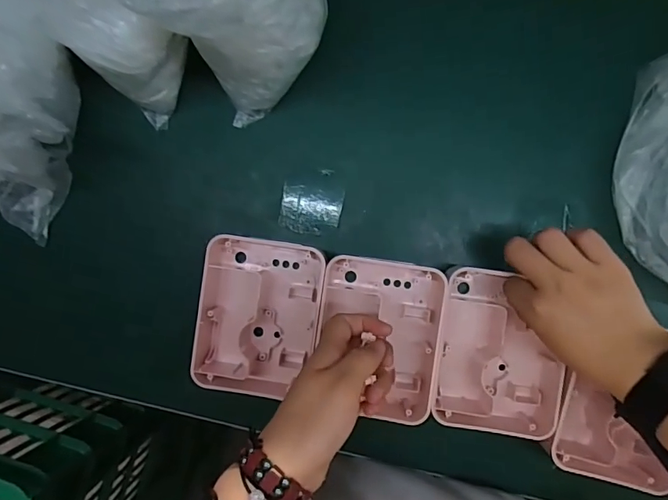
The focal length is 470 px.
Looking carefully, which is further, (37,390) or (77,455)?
(37,390)

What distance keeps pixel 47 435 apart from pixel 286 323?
0.858ft

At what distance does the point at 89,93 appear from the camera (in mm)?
405

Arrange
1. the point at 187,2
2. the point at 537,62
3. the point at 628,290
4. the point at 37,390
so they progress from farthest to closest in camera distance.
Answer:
the point at 37,390
the point at 537,62
the point at 628,290
the point at 187,2

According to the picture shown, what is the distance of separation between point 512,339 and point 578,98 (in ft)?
0.69

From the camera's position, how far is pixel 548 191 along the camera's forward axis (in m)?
0.40

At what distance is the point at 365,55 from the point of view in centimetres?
40.4

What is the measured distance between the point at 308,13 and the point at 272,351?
10.59 inches

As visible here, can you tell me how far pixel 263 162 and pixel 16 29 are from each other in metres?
0.20

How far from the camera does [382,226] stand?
418 millimetres

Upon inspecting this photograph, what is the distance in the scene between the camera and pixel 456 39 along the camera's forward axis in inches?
16.06

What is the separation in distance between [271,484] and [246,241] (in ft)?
0.71

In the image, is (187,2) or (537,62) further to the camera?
(537,62)

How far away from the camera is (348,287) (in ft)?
1.35

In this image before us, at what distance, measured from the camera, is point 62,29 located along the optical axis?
0.31 metres

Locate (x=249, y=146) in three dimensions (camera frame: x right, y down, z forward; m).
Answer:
(-0.076, -0.092, 0.417)

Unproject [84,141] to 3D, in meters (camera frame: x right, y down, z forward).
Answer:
(-0.222, -0.097, 0.417)

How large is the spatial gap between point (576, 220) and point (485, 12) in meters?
0.19

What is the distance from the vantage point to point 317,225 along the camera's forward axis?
417 millimetres

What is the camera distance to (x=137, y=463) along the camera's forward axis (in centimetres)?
60.3

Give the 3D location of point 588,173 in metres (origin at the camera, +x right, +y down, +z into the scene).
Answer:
(0.214, -0.065, 0.394)

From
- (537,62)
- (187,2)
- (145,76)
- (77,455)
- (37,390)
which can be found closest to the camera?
(187,2)

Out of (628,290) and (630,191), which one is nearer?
(628,290)
